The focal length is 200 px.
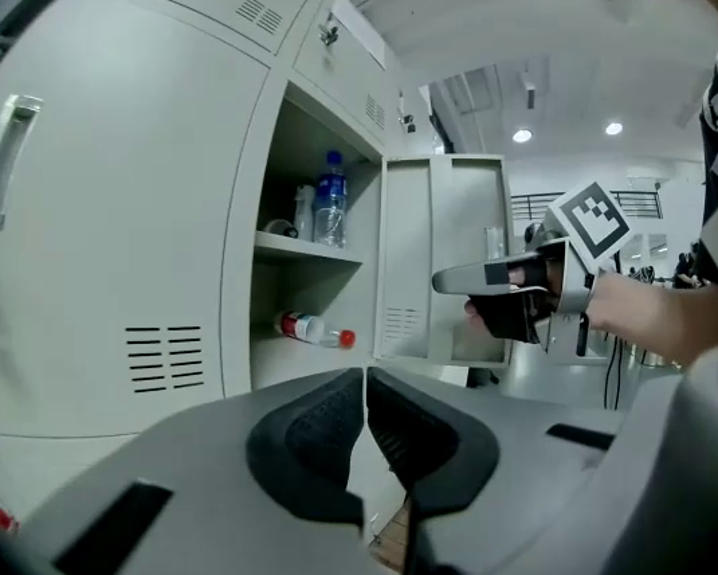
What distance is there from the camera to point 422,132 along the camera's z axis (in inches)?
22.75

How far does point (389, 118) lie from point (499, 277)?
1.580ft

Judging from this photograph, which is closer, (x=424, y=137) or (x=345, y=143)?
(x=345, y=143)

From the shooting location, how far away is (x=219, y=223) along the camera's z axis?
170 mm

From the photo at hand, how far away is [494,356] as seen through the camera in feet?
1.113

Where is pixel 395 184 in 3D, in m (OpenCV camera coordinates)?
(0.078, -0.221, 0.400)

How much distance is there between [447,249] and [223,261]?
0.358 m

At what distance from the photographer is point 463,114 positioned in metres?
3.605

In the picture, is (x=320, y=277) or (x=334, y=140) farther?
(x=320, y=277)

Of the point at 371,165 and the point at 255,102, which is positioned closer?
the point at 255,102

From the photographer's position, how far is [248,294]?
0.664 ft

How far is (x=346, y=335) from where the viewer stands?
1.434ft

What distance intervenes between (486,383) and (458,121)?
17.939 ft

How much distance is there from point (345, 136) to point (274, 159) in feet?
0.673

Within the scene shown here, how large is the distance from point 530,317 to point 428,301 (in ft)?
0.708

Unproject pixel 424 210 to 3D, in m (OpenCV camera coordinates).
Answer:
(0.133, -0.155, 0.380)

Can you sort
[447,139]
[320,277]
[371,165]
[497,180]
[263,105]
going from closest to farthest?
[263,105], [497,180], [371,165], [320,277], [447,139]

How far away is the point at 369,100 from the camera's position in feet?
1.110

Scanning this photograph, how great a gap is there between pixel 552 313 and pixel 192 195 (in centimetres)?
33.9

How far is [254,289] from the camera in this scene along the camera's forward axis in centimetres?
58.0

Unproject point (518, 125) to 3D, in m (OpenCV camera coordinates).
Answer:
(4.241, -4.218, 3.535)

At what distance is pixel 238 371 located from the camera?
0.196m

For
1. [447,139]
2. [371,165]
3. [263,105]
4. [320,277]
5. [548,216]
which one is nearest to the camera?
[548,216]
